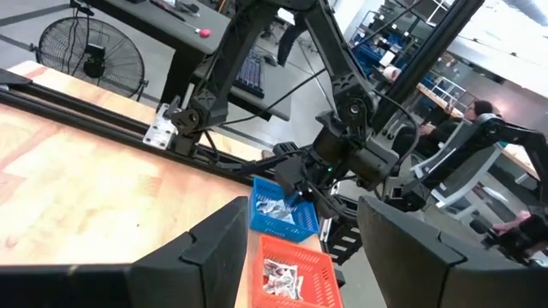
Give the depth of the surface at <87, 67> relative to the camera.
about 1.66 metres
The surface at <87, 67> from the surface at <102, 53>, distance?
about 0.12 metres
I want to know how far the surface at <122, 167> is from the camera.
about 0.53 metres
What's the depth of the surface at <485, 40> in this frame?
about 4.15 metres
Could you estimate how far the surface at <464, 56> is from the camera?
about 4.35 metres
